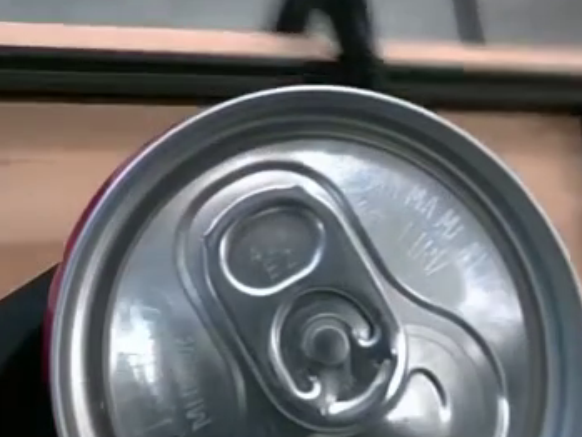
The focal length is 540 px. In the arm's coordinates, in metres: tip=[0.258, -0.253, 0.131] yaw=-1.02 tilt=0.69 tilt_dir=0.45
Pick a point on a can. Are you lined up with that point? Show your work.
Can: pixel (321, 319)
Spot straight below the gripper: (286, 267)
Error right in the picture ≈ -0.004 m
Error up in the picture ≈ -0.013 m
Picture right, in the arm's axes = (cos(yaw), sin(yaw)) = (cos(-1.02), sin(-1.02)) = (0.523, -0.852)
Picture up, in the arm's axes = (-sin(yaw), cos(yaw)) = (0.852, 0.523)
Move = error right × picture right + error up × picture up = -0.004 × (0.523, -0.852) + (-0.013) × (0.852, 0.523) = (-0.013, -0.003) m
Goal = tip + move = (0.258, -0.253) + (-0.013, -0.003) = (0.245, -0.256) m
Length of the move = √((-0.013)² + (-0.003)²) = 0.013 m
Lined up (within 0.02 m)? 0.013 < 0.02, so yes
